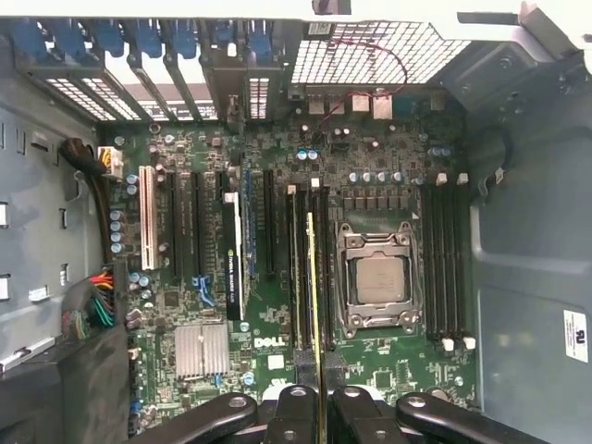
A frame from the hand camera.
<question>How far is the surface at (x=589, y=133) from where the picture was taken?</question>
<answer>0.216 m</answer>
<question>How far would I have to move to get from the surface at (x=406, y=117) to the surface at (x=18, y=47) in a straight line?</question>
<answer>0.289 m</answer>
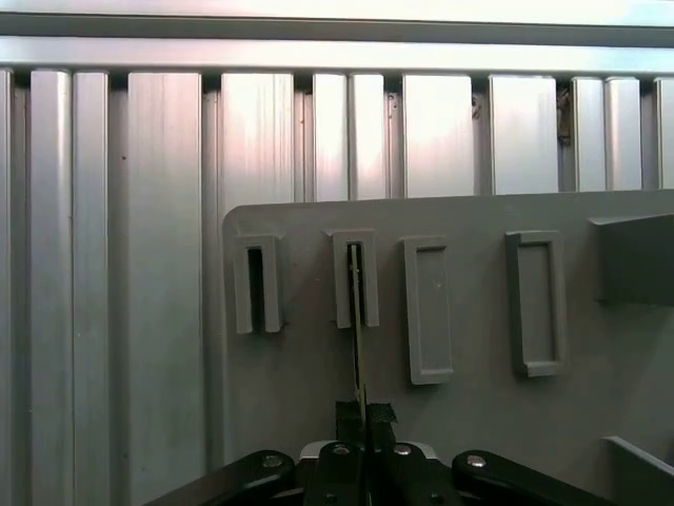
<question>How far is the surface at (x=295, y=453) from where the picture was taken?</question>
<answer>0.171 m</answer>
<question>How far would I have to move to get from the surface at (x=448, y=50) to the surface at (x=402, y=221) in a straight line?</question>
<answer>0.082 m</answer>
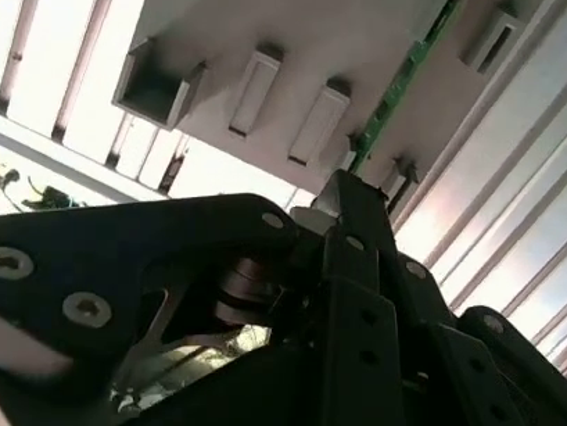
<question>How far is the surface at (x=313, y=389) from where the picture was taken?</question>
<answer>0.078 m</answer>
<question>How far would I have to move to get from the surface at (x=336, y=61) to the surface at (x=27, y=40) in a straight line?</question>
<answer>0.198 m</answer>
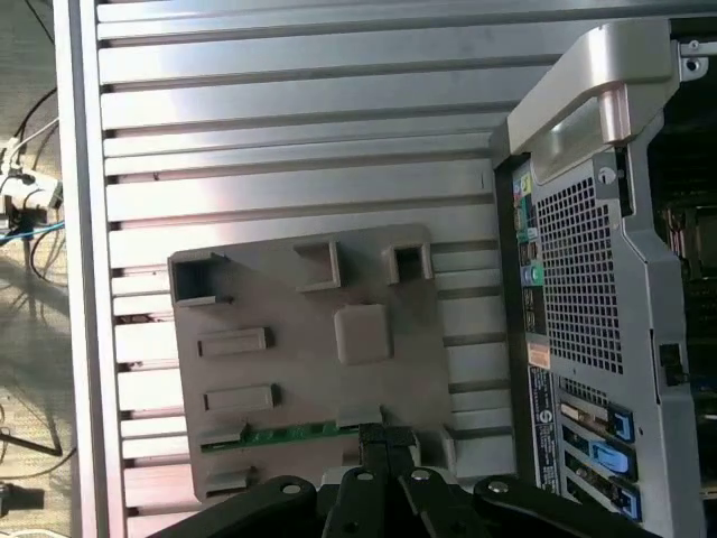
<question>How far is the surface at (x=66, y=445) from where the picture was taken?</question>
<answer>1.167 m</answer>
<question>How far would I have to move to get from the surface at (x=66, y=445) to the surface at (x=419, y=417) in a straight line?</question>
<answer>1.196 m</answer>
